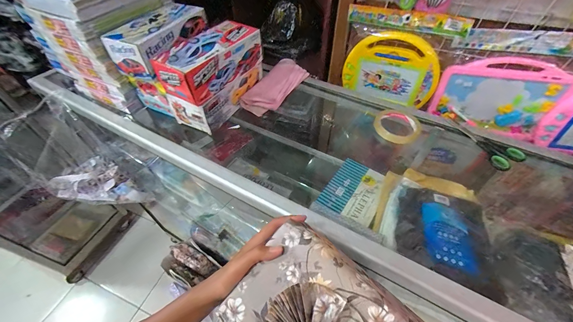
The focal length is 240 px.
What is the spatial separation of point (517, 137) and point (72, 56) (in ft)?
3.803

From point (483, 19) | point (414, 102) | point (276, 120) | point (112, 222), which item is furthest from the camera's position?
point (112, 222)

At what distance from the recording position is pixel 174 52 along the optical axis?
1.433 ft

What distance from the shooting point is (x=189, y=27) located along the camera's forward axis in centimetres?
48.9

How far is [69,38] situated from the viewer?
1.329 ft

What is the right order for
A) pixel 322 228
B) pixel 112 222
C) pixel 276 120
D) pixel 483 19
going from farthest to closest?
pixel 112 222 > pixel 276 120 > pixel 483 19 > pixel 322 228

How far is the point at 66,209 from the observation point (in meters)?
0.969

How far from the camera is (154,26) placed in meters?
0.445

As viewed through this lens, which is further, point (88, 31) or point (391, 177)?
point (391, 177)

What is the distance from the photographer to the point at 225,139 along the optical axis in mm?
763

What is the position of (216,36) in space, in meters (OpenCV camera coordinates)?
(-0.138, -0.246, 0.473)

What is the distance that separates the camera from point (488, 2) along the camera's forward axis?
567 mm

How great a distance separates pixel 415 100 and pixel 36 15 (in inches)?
35.63

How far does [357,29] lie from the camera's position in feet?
2.392

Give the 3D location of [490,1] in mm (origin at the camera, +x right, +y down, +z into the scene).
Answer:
(478, -375, 565)

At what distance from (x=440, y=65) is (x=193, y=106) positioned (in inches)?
26.44

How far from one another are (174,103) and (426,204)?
0.584 metres

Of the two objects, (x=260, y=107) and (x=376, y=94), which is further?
(x=376, y=94)

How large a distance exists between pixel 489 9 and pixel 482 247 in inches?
21.94

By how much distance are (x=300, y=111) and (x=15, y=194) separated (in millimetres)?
1069

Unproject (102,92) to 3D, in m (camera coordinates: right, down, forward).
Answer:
(-0.390, -0.144, 0.510)

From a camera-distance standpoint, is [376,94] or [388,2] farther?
[376,94]

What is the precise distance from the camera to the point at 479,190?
2.921ft
